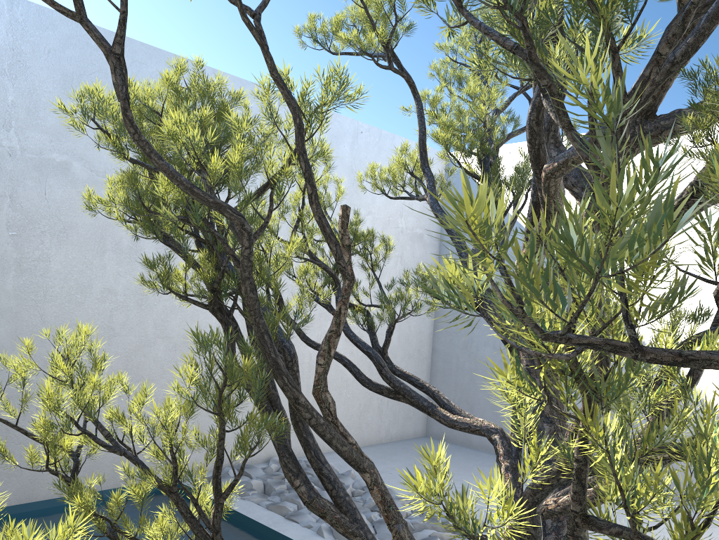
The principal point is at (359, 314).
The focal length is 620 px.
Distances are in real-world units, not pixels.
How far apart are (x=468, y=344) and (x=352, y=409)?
4.17ft

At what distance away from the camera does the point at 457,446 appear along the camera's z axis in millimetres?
5723

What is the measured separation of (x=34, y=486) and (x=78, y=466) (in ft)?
8.64

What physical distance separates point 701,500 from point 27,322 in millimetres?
3690

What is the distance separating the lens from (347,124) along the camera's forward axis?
5055 mm

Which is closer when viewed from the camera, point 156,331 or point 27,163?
point 27,163

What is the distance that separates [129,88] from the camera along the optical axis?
131cm

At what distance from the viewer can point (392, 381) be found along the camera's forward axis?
1.91 metres

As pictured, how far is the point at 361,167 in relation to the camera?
5.20m

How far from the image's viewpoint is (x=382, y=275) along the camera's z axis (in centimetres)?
547

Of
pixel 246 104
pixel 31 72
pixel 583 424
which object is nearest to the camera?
pixel 583 424

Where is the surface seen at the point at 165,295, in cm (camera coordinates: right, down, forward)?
(-126, -13, 402)

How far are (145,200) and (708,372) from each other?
423cm

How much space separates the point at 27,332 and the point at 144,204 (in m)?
2.59

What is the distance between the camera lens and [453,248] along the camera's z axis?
19.4ft

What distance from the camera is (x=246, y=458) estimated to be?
1048 mm

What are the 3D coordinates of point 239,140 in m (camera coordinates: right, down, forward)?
(-0.21, -0.30, 1.08)

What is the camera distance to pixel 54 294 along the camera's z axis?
3538 mm

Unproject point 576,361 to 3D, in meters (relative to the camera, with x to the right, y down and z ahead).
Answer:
(0.15, 0.03, 0.42)

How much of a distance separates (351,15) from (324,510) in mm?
1574

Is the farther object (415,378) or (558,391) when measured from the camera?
(415,378)

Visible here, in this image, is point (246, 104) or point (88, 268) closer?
point (246, 104)

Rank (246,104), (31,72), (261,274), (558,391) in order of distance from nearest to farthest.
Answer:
(261,274), (246,104), (558,391), (31,72)
